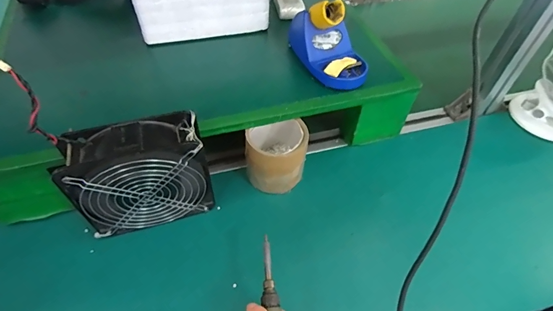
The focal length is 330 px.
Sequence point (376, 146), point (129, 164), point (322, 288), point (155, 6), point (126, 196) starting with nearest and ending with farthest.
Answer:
1. point (129, 164)
2. point (126, 196)
3. point (322, 288)
4. point (155, 6)
5. point (376, 146)

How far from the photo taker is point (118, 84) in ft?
1.562

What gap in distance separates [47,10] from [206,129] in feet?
1.457

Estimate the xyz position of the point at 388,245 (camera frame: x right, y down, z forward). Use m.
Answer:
(0.149, 0.120, 0.445)

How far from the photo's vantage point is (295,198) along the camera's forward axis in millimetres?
489

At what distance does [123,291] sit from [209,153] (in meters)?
0.220

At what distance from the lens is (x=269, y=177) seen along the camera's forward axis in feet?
1.467

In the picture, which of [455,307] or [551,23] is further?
[551,23]

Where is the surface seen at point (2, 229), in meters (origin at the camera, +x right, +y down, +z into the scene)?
(-0.355, 0.097, 0.434)

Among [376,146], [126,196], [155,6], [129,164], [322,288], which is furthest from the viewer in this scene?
[376,146]

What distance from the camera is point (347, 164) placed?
52.7 centimetres

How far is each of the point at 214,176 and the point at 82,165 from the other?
197 mm

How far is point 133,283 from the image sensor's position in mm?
400

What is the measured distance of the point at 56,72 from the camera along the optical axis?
0.484 meters

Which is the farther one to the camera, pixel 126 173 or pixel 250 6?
pixel 250 6

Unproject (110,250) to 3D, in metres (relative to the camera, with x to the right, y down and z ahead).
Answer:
(-0.210, 0.120, 0.423)

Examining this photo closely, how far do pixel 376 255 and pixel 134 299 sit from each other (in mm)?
304

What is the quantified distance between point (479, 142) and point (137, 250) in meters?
0.540

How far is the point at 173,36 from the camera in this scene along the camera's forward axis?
53.1cm

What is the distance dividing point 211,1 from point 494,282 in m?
0.531

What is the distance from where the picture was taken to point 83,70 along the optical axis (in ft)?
1.592

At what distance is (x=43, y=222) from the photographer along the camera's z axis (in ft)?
1.445

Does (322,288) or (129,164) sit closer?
(129,164)
